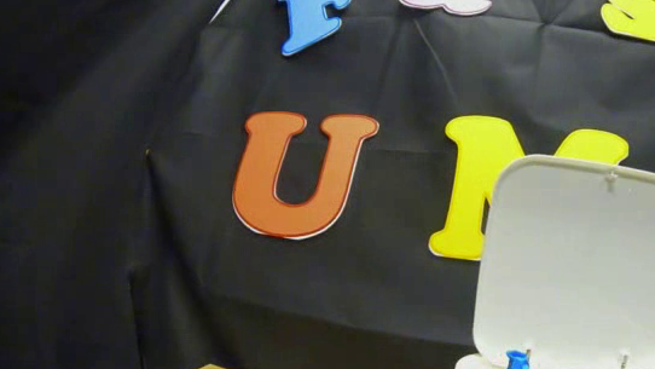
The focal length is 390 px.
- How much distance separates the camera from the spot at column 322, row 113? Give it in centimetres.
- 77.8 cm
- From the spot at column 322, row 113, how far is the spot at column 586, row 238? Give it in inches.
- 24.3 in
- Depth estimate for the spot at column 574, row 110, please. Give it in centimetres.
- 59.0 cm
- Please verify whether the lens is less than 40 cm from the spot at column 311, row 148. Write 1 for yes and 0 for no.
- 0
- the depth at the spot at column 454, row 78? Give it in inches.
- 27.4 in
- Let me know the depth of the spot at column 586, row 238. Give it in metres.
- 0.231 m
